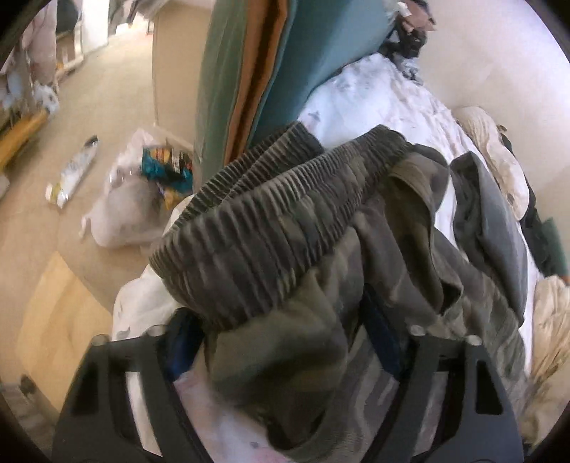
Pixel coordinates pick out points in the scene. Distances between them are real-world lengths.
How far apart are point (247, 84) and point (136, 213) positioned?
48.4 cm

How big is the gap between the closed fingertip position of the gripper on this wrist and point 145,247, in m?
0.525

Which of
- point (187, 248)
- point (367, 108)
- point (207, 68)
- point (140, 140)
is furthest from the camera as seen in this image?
point (140, 140)

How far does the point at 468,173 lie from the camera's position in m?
0.249

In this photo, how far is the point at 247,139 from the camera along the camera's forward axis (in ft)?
0.441

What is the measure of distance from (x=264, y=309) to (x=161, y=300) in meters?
0.058

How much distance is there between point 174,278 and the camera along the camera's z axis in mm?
74

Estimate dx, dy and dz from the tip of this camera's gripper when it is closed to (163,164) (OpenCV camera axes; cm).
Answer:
(-27.2, -17.8, 29.1)

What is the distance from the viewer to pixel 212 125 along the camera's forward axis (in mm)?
135

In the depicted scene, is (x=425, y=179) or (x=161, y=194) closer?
(x=425, y=179)

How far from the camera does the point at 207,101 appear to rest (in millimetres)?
131

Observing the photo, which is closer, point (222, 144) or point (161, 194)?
point (222, 144)

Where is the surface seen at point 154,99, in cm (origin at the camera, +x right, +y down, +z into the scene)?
(-35.1, -34.8, 43.7)

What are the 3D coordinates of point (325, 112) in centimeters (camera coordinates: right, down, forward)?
(3.4, -9.9, 16.6)

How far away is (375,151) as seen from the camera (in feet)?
0.415

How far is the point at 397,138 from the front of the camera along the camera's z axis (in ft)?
0.446

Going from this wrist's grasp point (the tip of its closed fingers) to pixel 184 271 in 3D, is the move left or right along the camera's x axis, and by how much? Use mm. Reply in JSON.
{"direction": "left", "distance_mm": 36}

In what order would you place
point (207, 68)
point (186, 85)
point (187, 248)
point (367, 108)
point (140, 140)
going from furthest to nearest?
1. point (140, 140)
2. point (186, 85)
3. point (367, 108)
4. point (207, 68)
5. point (187, 248)

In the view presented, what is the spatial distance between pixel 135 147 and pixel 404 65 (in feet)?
3.452

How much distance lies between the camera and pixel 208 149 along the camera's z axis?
6.11 inches

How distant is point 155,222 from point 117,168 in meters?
0.204

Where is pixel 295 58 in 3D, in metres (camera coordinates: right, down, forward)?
(0.005, -0.090, 0.091)

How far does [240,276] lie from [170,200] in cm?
48.8

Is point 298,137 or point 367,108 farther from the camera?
point 367,108

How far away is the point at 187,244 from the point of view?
0.238 feet

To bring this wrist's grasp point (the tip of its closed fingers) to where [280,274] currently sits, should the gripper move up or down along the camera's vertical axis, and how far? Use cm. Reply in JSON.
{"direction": "up", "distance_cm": 1.8}

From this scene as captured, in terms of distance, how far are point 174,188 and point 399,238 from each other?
493mm
